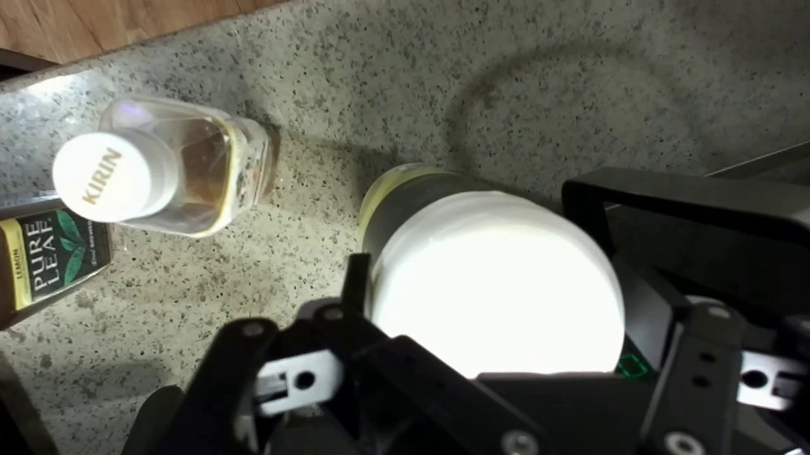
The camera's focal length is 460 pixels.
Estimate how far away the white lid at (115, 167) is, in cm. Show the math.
Actual size: about 2.9 cm
Edge pixels: (110, 132), (123, 220)
Size in pixels = sqrt((123 - 110)^2 + (220 - 132)^2) = 89 px
Depth = focal length * actual size / size in pixels = 460 * 2.9 / 89 = 15.0 cm
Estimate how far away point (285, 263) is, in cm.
37.9
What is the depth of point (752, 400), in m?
0.116
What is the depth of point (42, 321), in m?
0.357
